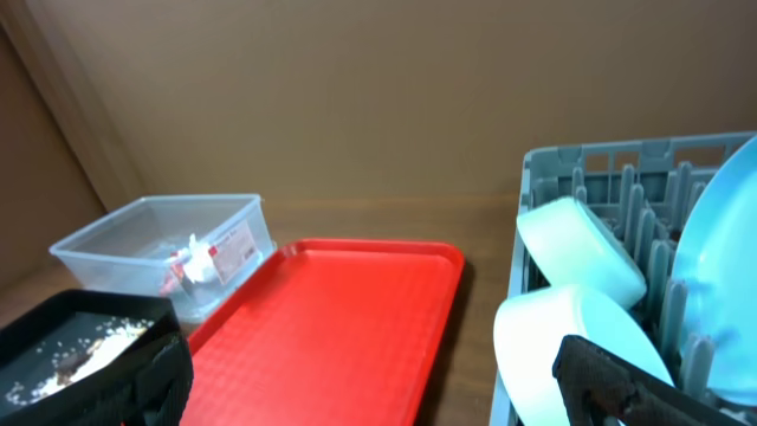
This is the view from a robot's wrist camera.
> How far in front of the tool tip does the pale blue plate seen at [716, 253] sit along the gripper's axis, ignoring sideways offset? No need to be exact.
It's 0.19 meters.
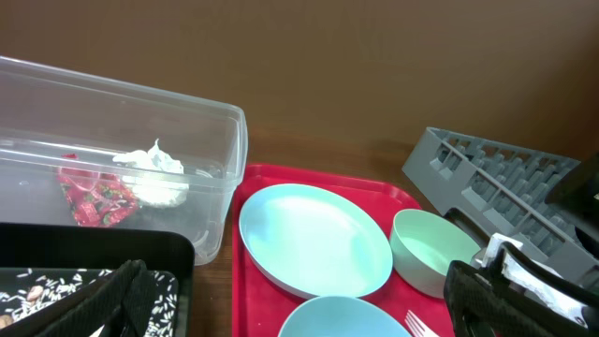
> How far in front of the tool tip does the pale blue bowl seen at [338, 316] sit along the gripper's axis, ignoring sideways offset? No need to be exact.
It's 0.10 meters.
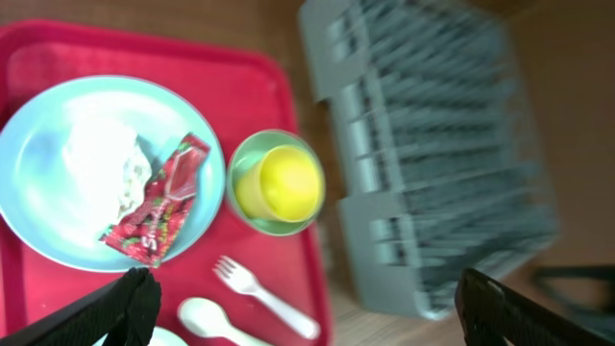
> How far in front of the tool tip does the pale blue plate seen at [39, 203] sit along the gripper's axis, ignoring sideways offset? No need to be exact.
It's 0.15 meters.
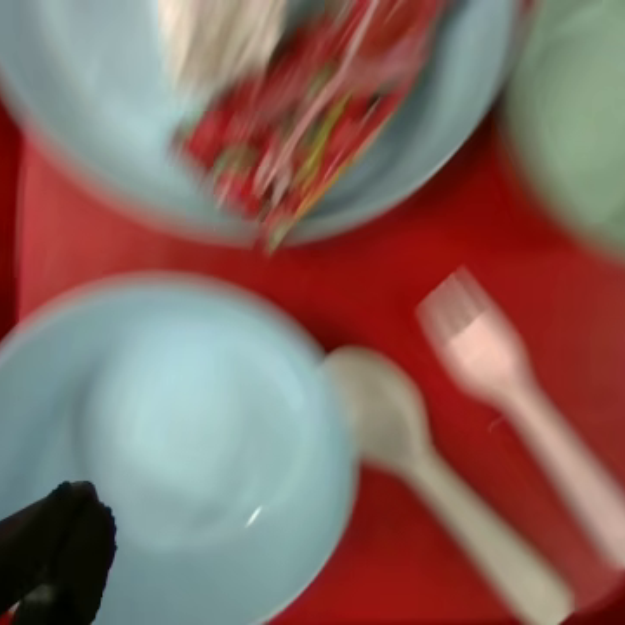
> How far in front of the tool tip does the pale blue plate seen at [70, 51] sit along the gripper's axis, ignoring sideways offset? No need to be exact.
It's 0.15 meters.
